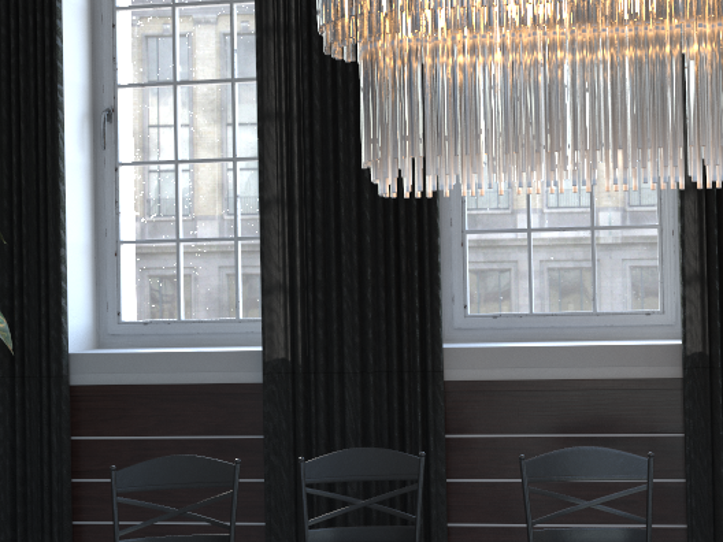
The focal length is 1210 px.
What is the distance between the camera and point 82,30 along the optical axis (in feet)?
17.7

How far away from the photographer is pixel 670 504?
4564mm

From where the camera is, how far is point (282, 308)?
4863mm

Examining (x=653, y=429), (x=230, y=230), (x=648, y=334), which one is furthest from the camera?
(x=230, y=230)

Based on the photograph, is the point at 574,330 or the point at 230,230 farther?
the point at 230,230

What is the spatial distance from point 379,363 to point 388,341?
91 millimetres

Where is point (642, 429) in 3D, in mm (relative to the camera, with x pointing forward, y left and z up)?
(4586, -1078, -607)

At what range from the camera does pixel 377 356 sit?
4.78 meters

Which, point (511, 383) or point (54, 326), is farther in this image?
point (54, 326)

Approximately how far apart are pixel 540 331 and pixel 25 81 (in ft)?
7.72

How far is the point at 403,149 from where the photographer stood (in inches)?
111

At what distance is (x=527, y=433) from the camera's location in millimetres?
4687

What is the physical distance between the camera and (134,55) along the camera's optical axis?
5453mm

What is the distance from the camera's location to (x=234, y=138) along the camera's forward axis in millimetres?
5320

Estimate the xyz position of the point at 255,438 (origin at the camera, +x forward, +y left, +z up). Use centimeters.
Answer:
(494, 42, -67)

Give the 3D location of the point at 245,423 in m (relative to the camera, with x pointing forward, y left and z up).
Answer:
(4.95, 0.46, -0.61)

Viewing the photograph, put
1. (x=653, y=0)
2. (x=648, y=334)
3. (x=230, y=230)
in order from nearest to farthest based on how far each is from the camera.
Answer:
(x=653, y=0) < (x=648, y=334) < (x=230, y=230)

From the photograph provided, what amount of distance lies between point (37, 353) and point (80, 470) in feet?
1.67

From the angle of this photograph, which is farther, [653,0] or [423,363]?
[423,363]

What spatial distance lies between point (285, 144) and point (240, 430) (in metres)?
1.16

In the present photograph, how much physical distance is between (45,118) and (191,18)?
0.79 m

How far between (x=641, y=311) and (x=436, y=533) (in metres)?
1.23

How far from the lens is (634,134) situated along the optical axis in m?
2.71
